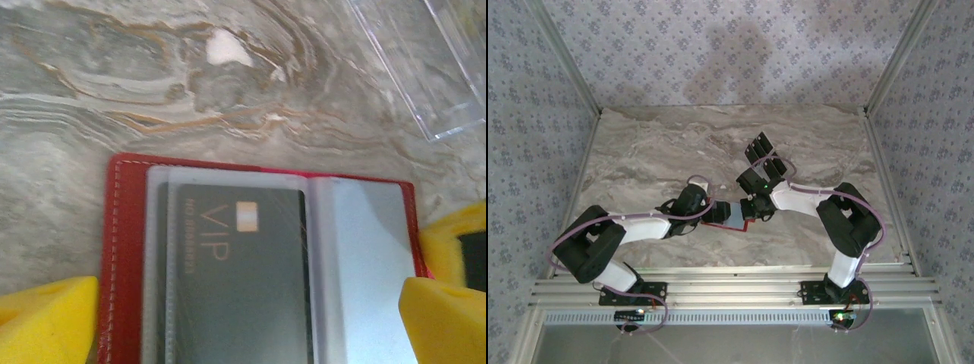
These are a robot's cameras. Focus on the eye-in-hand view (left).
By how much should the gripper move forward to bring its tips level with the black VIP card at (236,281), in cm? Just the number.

1.2

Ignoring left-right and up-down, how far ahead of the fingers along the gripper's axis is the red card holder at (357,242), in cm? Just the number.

4.3

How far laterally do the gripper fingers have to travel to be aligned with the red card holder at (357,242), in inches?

right: 1.9

